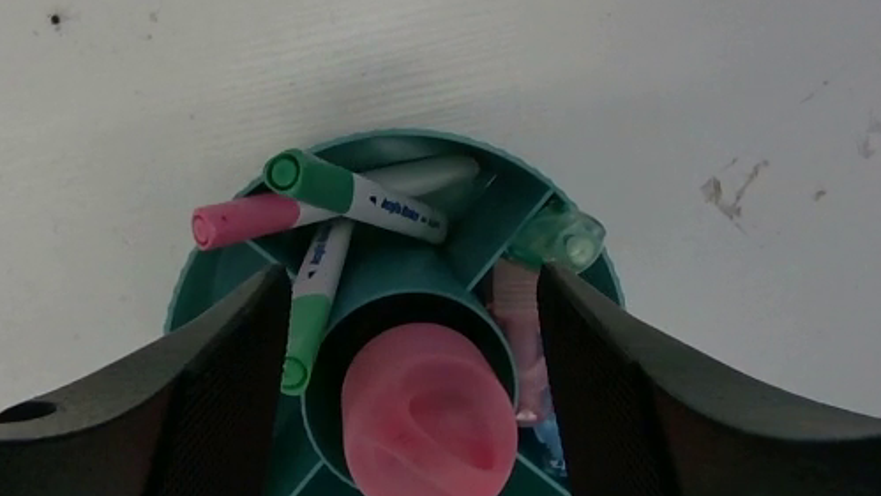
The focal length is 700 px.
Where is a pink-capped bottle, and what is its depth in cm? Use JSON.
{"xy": [428, 428], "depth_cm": 15.5}
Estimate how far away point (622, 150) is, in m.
0.321
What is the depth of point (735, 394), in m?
0.079
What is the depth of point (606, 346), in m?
0.096
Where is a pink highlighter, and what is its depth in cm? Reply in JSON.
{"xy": [244, 219], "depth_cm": 19.9}
